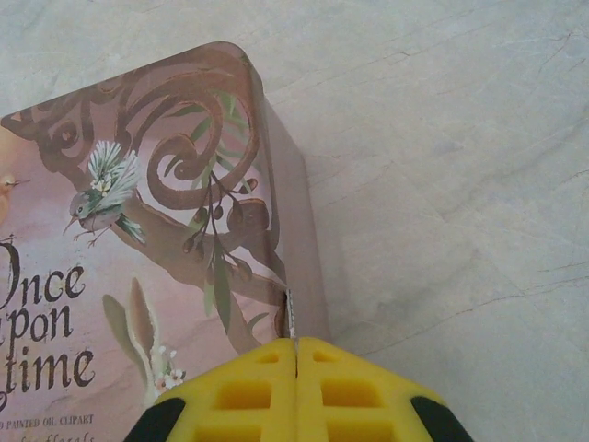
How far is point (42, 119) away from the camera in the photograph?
0.156 meters

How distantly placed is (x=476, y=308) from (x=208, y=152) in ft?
0.435

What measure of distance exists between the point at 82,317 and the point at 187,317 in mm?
43

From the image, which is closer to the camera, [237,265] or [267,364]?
[267,364]

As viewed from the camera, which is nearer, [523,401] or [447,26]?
[523,401]

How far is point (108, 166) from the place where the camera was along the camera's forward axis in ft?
0.447

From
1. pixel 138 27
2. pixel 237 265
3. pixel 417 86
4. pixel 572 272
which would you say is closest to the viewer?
pixel 237 265

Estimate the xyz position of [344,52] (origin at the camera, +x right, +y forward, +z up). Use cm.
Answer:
(3.2, 20.9, 9.8)

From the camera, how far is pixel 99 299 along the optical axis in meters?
0.123

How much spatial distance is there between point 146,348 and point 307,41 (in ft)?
0.626

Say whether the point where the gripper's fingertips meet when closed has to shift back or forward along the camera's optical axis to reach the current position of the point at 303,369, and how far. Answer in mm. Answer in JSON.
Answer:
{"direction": "back", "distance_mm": 19}

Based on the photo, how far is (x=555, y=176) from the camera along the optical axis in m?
0.163

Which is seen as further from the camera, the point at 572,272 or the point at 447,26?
the point at 447,26

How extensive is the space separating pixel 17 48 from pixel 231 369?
1.182ft

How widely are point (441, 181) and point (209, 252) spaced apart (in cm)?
12.2

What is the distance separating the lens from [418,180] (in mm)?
181

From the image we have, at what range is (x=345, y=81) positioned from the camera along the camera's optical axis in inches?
8.06

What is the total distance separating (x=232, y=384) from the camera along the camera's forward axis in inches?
2.83

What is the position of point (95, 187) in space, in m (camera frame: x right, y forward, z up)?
(-0.074, 0.136, 0.013)

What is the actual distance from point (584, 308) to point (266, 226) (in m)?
0.140

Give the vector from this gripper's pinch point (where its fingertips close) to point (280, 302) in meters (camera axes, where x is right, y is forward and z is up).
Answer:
(-0.004, 0.011, 0.012)

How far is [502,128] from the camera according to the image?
0.174 m

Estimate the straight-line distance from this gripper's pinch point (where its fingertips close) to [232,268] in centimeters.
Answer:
3.2

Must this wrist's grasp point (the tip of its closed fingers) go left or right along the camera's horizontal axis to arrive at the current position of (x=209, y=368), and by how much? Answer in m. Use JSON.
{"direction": "left", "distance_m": 0.025}

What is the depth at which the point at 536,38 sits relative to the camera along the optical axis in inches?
7.04

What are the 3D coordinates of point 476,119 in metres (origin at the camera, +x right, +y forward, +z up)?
(0.093, 0.179, 0.051)

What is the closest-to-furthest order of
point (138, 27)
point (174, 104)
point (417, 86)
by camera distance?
point (174, 104) → point (417, 86) → point (138, 27)
